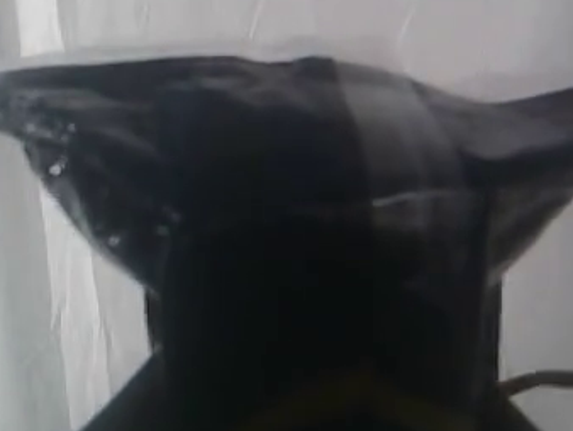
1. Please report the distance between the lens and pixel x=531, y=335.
493 mm.
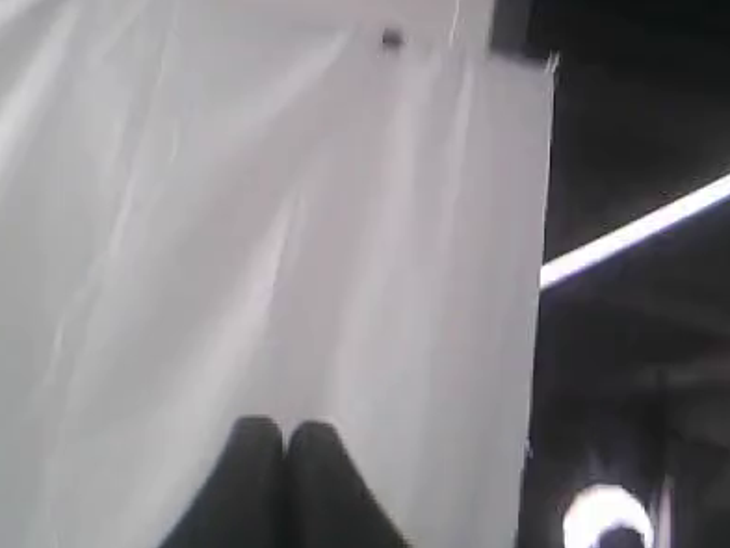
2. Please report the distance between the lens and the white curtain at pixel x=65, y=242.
475 mm.
